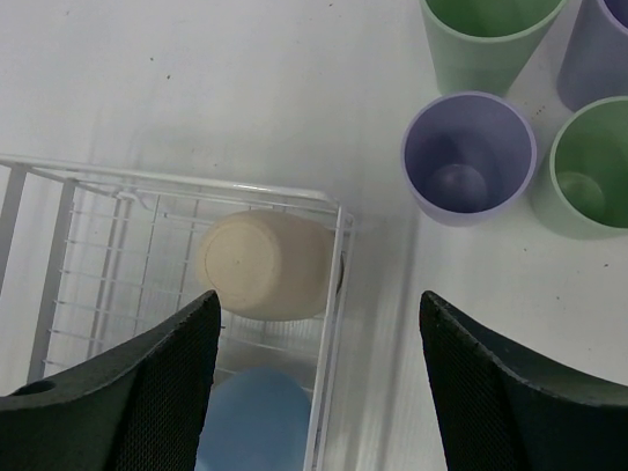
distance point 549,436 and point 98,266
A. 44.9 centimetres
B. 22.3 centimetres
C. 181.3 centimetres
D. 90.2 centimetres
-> A
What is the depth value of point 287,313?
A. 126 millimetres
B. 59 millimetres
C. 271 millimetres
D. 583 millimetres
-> C
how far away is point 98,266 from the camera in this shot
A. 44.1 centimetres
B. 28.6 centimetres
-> A
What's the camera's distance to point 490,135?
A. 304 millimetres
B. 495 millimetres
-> A
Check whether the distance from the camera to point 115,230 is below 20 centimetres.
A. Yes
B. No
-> B
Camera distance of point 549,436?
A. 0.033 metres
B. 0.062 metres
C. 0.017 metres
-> B
